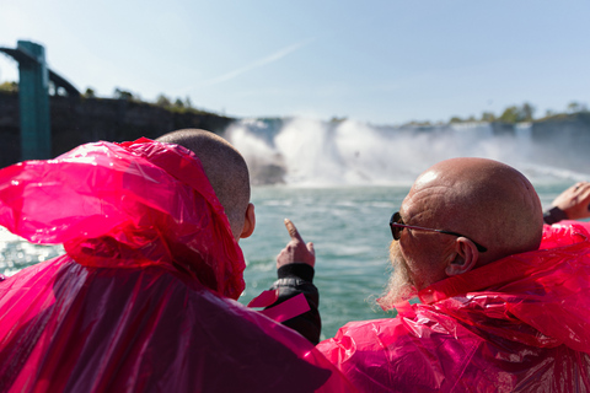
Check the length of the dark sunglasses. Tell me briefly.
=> Around 0.140 m, longest side.
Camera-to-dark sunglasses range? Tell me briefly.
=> 0.787 m from the camera.
